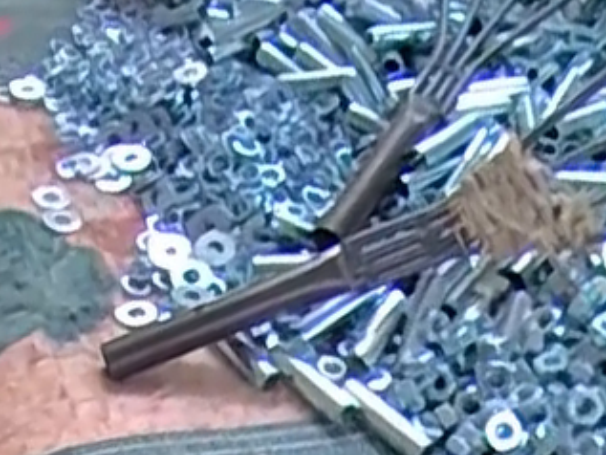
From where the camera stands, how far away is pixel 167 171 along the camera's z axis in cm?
56.8

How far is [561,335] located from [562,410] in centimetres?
3.7

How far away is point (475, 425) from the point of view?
0.46m

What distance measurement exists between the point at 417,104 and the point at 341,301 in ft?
0.47

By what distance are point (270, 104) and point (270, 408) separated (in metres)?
0.18

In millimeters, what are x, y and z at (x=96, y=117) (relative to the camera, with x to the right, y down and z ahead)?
(-109, -58, 597)

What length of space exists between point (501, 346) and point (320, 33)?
0.24 metres

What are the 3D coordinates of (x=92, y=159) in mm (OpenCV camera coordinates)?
(-108, -35, 580)

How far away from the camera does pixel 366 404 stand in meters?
0.47

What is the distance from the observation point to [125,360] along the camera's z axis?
0.45m

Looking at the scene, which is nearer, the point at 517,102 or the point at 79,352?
the point at 79,352

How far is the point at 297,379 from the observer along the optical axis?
18.86 inches

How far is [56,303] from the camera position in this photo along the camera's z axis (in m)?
0.49

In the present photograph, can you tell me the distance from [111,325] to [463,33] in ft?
0.90

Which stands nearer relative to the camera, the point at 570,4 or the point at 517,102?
the point at 517,102

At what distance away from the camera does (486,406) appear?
46.4 cm

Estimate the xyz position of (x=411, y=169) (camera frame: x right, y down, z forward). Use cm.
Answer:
(5.2, -2.8, 55.8)

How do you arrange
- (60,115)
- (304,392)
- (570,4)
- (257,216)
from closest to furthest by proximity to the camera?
(304,392), (257,216), (60,115), (570,4)

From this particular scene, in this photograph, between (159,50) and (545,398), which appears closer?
(545,398)

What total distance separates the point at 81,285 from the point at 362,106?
0.596 ft

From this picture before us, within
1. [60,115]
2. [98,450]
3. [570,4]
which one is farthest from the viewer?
[570,4]

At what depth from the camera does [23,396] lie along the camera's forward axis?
44.1 cm

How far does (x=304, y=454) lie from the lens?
0.45 metres
